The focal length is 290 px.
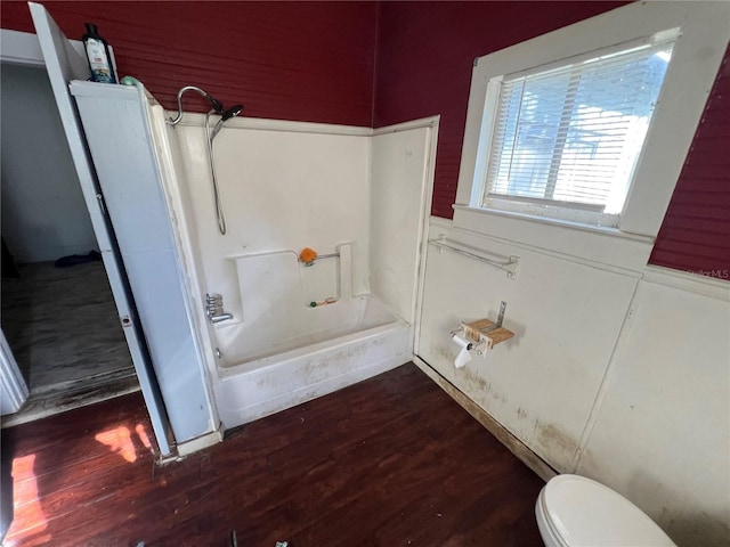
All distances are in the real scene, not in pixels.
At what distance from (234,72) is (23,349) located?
246 centimetres

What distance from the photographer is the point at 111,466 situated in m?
1.42

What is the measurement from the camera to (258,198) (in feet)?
6.73

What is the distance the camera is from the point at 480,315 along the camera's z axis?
1.63 m

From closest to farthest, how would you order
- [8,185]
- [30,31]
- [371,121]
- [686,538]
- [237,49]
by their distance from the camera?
[686,538] < [30,31] < [237,49] < [371,121] < [8,185]

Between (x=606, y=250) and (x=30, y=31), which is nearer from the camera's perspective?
(x=606, y=250)

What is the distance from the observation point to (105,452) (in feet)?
4.89

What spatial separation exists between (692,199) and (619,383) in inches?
27.0

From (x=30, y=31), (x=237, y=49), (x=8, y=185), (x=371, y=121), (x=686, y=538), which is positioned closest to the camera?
(x=686, y=538)

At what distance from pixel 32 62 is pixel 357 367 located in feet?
7.40

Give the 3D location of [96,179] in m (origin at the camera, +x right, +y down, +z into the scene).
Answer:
(-0.97, -0.34, 1.05)

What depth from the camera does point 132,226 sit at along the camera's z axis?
109cm

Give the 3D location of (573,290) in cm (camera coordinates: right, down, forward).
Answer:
(87, 7, 121)

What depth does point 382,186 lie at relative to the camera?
7.38ft

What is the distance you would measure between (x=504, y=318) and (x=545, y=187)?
0.66 meters

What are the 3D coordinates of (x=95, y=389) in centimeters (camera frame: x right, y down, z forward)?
(-171, 73, 184)

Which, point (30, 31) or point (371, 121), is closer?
point (30, 31)

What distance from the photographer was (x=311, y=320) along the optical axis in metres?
2.44

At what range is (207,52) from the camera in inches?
65.3

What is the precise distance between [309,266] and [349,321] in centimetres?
61

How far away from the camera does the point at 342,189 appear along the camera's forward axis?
7.66 feet

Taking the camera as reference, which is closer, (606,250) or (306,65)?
(606,250)

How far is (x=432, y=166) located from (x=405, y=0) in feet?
3.46
